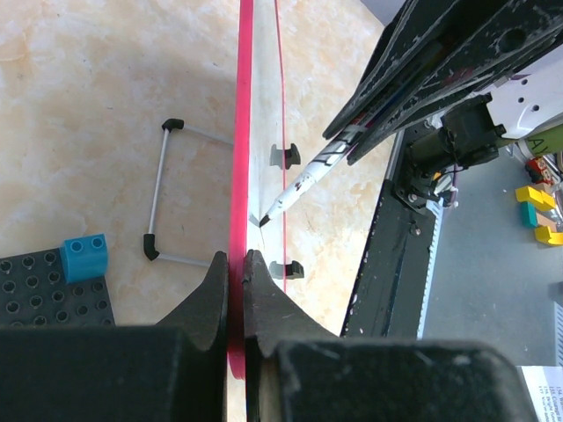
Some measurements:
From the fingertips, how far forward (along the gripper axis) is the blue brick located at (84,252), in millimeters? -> 85
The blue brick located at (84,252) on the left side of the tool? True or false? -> true
